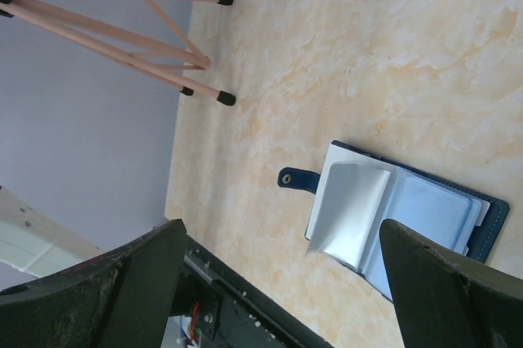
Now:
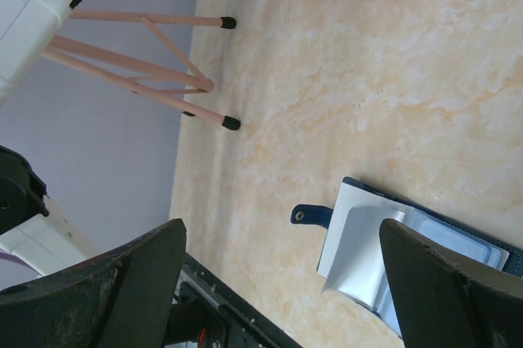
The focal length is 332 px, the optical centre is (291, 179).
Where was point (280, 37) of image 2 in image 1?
[275, 9]
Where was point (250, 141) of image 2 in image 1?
[244, 116]
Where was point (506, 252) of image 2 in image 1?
[487, 203]
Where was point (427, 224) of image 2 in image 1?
[411, 180]
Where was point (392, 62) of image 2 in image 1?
[382, 25]
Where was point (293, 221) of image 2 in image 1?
[280, 184]
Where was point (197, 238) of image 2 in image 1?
[193, 215]
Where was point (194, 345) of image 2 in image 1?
[188, 319]
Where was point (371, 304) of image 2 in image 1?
[356, 265]
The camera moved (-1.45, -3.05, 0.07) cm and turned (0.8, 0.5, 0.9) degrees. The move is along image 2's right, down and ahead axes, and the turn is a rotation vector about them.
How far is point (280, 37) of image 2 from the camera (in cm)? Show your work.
Same point in image 1: (275, 9)
Lens distortion: small
Without the rotation = (275, 9) rotated by (-0.8, -0.5, -0.9) degrees = (270, 15)
Parallax in y = 15 - 37 = -22 px
Pixels from centre = 15 - 179 = -164 px
Depth = (focal length × move down - pixels from centre × move ahead) / parallax = (332 × (-3.05) - (-164) × 0.07) / (-22) = (-1012.6 - (-11.48)) / (-22) = -1001.12 / (-22) = 45.5 cm
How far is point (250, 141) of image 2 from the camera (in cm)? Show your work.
Same point in image 1: (244, 116)
Lens distortion: small
Without the rotation = (244, 116) rotated by (-0.8, -0.5, -0.9) degrees = (240, 121)
Parallax in y = 121 - 141 = -20 px
Pixels from centre = 121 - 179 = -58 px
Depth = (focal length × move down - pixels from centre × move ahead) / parallax = (332 × (-3.05) - (-58) × 0.07) / (-20) = (-1012.6 - (-4.06)) / (-20) = -1008.54 / (-20) = 50.4 cm
